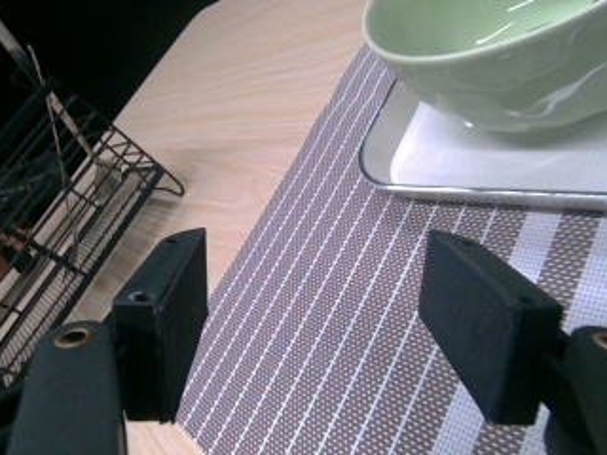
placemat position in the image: (x=329, y=313)
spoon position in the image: not visible
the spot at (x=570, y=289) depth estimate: 6 inches
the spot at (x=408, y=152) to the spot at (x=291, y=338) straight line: 4 inches
